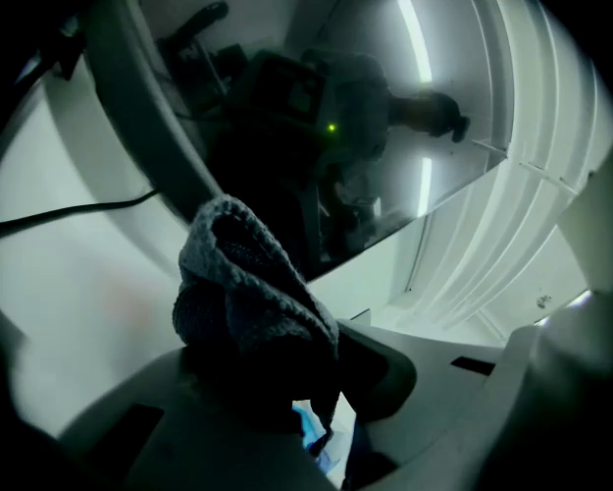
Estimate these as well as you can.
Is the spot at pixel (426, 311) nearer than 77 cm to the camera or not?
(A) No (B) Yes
(A) No
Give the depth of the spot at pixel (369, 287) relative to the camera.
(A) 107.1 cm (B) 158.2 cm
(A) 107.1 cm
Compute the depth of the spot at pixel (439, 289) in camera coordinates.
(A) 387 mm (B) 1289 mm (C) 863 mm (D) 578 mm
(B) 1289 mm
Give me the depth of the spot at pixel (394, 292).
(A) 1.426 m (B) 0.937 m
(A) 1.426 m
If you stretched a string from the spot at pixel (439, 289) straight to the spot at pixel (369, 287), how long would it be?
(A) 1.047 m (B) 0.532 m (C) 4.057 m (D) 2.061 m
(A) 1.047 m
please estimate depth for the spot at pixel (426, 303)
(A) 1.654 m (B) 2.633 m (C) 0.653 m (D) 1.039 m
(A) 1.654 m
